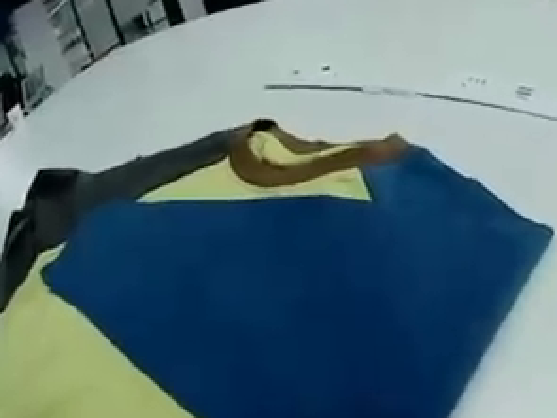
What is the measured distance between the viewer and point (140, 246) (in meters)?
0.249

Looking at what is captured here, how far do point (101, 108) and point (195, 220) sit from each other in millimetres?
556

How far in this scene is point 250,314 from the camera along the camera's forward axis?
174mm

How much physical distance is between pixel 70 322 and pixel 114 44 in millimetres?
7086

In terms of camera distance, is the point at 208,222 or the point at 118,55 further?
the point at 118,55

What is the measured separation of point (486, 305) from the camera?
13.4 cm

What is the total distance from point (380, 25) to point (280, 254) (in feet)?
1.471

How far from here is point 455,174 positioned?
7.99 inches

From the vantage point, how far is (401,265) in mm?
164

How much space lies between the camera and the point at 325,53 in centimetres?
45.8

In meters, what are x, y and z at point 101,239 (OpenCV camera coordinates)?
(-0.134, 0.014, 0.278)

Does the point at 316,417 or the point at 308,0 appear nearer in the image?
the point at 316,417

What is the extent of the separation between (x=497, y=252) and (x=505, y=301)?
0.026m

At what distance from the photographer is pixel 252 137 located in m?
0.303

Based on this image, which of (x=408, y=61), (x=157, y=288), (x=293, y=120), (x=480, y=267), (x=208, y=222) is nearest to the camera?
(x=480, y=267)

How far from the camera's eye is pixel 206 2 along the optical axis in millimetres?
2474

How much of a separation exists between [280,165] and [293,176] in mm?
19

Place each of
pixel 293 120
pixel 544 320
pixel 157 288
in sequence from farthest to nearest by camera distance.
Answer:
pixel 293 120 > pixel 157 288 > pixel 544 320

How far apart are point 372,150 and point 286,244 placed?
8.5cm

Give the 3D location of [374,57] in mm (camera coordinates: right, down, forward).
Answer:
(91, -167, 404)

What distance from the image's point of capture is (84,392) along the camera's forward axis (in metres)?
0.182

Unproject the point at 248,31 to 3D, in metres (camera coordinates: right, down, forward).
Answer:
(-0.081, -0.348, 0.733)

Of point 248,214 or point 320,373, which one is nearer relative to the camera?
point 320,373
